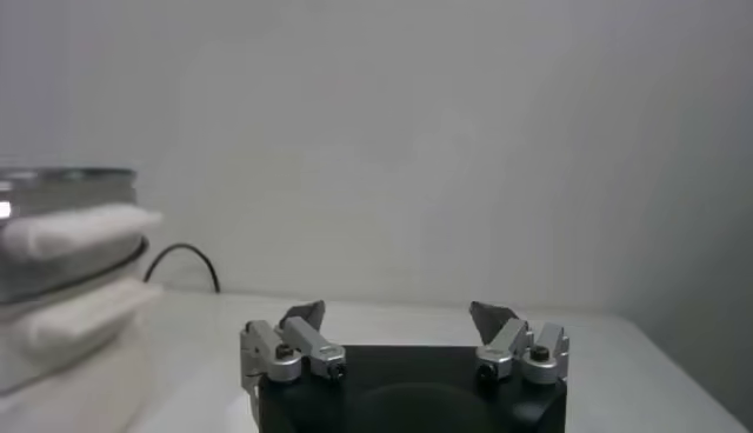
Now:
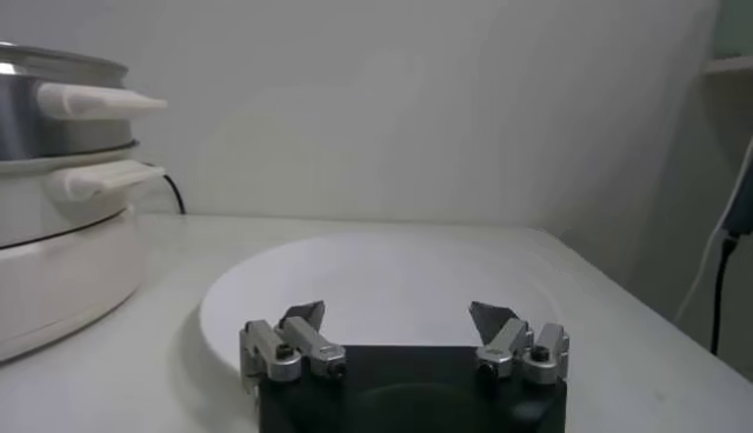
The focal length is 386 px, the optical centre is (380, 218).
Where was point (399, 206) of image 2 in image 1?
[447, 284]
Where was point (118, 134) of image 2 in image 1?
[114, 251]
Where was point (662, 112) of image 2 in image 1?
out of view
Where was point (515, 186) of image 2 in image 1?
[588, 260]
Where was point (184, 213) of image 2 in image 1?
[218, 291]
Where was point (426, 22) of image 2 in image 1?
[472, 80]
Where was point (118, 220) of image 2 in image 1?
[114, 346]
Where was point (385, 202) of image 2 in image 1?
[431, 280]
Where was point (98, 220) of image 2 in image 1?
[84, 354]
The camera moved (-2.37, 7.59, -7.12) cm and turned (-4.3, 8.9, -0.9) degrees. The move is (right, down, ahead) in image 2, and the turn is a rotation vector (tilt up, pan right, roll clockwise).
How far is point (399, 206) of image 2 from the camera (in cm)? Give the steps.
Same point in image 1: (447, 284)
Lens distortion: small
Corrected for the turn = (447, 284) rotated by (4.3, -8.9, 0.9) degrees = (385, 254)
Shift in y = 254 - 206 = 48 px
Pixels from centre = 254 - 218 = 36 px
Depth = (focal length * move down - pixels from centre * move ahead) / shift = (386 * 7.59 - 36 * (-7.12)) / 48 = (2929.74 - (-256.32)) / 48 = 3186.06 / 48 = 66.4 cm
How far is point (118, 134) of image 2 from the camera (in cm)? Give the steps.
Same point in image 1: (114, 251)
Lens distortion: small
Corrected for the turn = (114, 251) rotated by (4.3, -8.9, 0.9) degrees = (15, 219)
Shift in x = 15 - 118 = -103 px
Pixels from centre = 15 - 380 = -365 px
Depth = (focal length * move right - pixels from centre * move ahead) / shift = (386 * (-2.37) - (-365) * (-7.12)) / (-103) = (-914.82 - 2598.8) / (-103) = -3513.62 / (-103) = 34.1 cm
